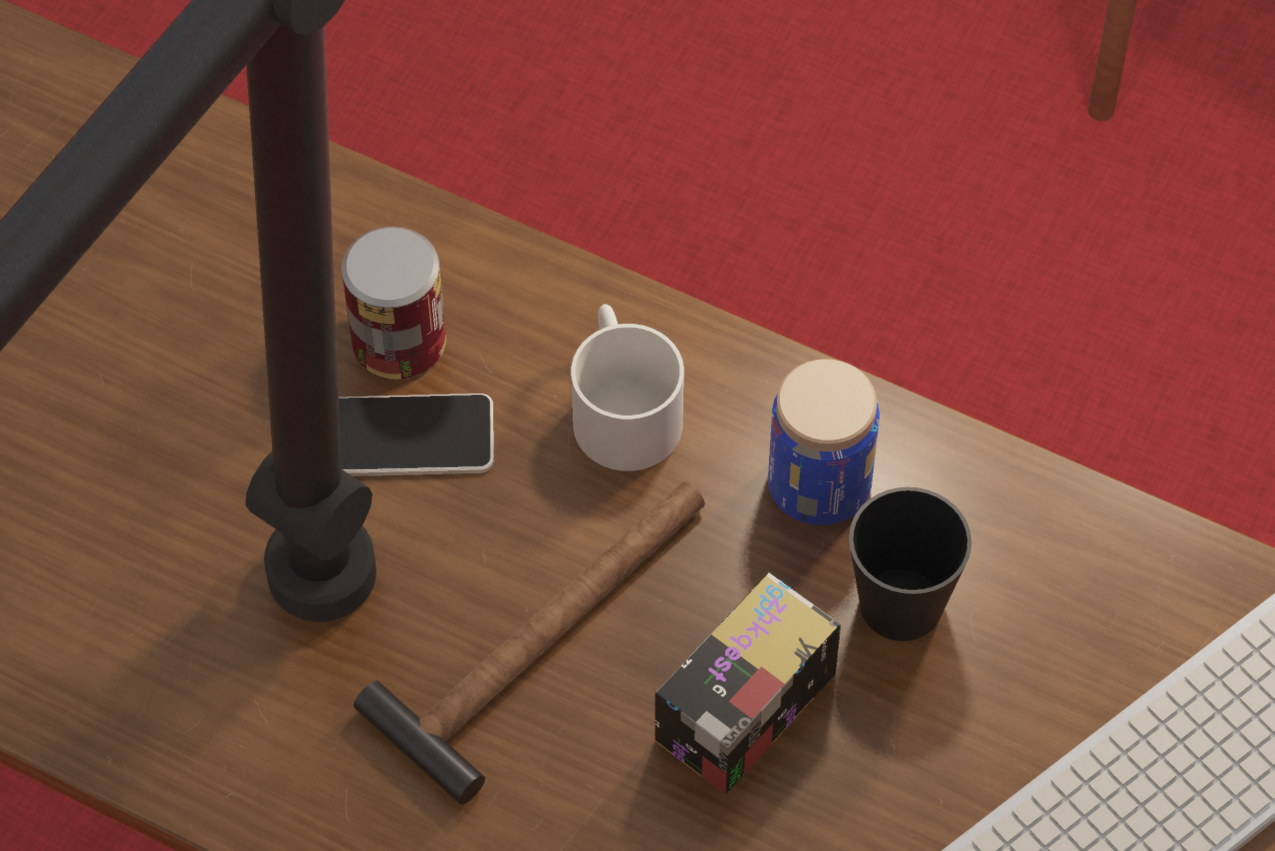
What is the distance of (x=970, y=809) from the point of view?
2.357 meters

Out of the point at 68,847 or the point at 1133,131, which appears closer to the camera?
the point at 68,847

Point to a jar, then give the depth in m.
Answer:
(823, 441), 2.378 m

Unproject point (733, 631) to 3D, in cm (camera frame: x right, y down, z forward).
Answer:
(6.9, 14.8, 234.4)

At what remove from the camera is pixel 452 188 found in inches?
134.26

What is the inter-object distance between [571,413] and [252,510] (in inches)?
11.61

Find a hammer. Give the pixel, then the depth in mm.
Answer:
(517, 653), 2397 mm

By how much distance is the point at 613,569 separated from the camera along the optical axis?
7.984 ft

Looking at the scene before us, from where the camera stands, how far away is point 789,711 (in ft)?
7.782

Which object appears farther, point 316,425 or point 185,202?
point 185,202

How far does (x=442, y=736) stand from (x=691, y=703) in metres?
0.190

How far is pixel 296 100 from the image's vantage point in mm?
1972

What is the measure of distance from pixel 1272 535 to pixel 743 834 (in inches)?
40.21

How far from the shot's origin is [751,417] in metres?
2.531

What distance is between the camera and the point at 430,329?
2.508m

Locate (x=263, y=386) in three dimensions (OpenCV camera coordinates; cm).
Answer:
(-29.2, -3.1, 254.7)

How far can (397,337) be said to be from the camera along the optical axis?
8.180ft

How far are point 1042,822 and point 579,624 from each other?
37.4 centimetres

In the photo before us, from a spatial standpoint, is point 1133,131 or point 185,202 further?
point 1133,131
